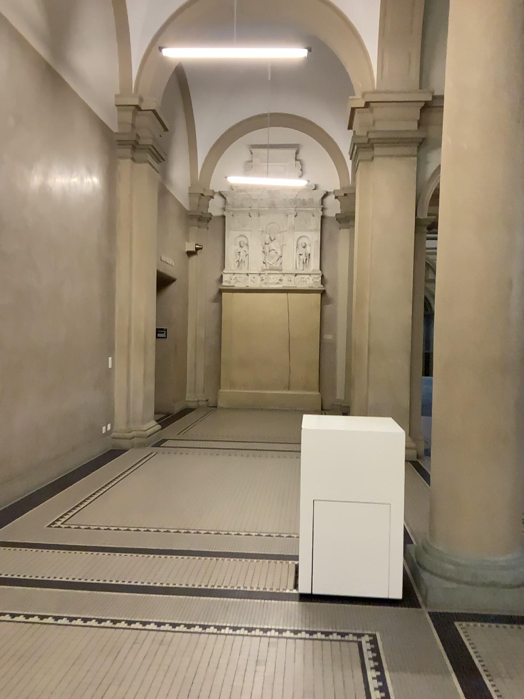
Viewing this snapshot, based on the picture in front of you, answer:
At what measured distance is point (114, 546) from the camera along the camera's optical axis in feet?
13.5

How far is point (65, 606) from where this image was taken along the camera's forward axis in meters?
3.22

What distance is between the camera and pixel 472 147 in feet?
11.1

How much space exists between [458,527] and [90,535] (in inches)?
103

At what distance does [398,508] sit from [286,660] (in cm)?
107

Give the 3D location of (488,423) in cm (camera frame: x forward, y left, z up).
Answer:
(336, -130, -44)

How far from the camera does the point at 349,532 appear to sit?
3.39 meters

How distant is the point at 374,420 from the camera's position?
3561mm

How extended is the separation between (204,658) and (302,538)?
91 centimetres

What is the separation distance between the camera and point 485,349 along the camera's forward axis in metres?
3.36

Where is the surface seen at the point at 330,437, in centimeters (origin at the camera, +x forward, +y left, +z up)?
(341, -39, -52)

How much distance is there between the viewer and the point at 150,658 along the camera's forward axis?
8.96 ft

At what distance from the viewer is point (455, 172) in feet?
11.3

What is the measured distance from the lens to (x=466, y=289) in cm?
341

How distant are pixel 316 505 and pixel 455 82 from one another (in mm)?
2642

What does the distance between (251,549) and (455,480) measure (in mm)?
1556

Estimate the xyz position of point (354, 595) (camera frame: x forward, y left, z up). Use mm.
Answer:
(3369, -532, -1436)
